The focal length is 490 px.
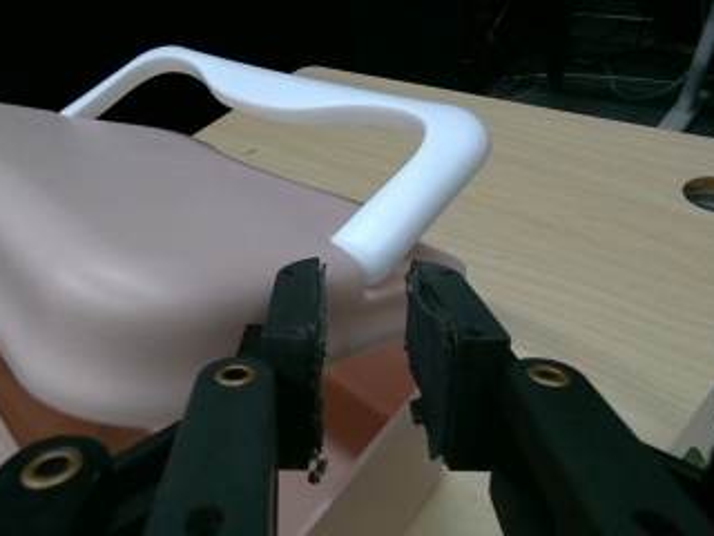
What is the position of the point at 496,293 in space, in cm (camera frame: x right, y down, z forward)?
(10.4, 1.9, 37.3)

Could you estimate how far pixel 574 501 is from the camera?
0.161ft

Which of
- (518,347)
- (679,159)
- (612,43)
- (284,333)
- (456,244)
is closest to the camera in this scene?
(284,333)

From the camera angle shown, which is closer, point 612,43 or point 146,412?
point 146,412

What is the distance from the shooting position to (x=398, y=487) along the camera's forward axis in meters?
0.209

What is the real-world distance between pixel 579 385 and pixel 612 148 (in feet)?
1.594

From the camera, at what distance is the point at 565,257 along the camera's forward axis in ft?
1.281

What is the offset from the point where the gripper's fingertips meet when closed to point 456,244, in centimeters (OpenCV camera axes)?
(8.2, -2.6, 30.3)

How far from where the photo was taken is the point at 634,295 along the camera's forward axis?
0.356 m

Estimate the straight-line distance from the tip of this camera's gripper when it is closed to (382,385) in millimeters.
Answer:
195

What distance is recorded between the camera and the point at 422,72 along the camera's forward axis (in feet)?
5.378

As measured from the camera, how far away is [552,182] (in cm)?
45.9

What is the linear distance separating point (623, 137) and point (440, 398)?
508mm

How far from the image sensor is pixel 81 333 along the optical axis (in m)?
0.084

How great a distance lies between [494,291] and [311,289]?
311 millimetres

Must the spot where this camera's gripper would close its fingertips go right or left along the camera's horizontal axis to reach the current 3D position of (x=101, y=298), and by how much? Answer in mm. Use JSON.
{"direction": "left", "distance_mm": 46}

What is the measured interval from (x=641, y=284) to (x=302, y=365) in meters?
0.361

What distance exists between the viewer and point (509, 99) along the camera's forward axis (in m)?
1.812

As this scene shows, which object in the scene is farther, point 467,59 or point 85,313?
point 467,59

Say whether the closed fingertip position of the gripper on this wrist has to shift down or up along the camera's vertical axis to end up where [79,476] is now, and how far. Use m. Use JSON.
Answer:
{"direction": "down", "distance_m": 0.017}

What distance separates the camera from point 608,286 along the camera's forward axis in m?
0.365

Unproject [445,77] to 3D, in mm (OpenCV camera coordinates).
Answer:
(289, -634, 1631)

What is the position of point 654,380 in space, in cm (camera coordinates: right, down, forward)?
(18.2, 6.9, 31.0)

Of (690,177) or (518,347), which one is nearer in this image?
(518,347)

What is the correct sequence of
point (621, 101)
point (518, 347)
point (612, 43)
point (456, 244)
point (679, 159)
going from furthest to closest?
point (612, 43) > point (621, 101) > point (679, 159) > point (456, 244) > point (518, 347)

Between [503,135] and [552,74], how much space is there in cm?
124.7

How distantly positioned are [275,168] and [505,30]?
5.558ft
